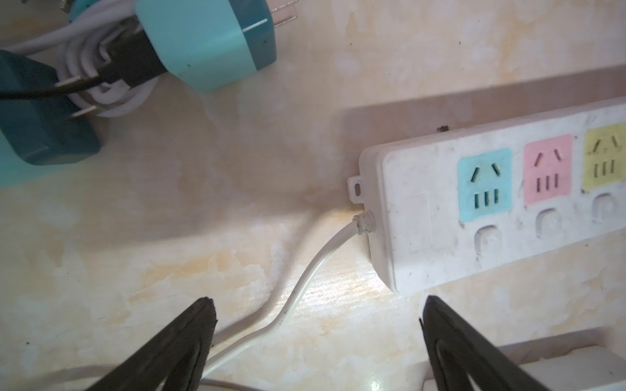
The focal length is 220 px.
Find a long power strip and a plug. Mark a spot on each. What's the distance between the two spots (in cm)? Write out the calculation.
Long power strip: at (440, 216), depth ≈ 11.8 cm
Plug: at (210, 37), depth ≈ 8.0 cm
Gap across the image ≈ 12.5 cm
Depth gap = 11.8 - 8.0 = 3.8 cm
Distance = √(gap across the image² + depth gap²) = √(12.5² + 3.8²) = 13.1 cm
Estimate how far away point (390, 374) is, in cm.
16.6
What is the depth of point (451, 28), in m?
0.136
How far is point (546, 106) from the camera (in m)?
0.156
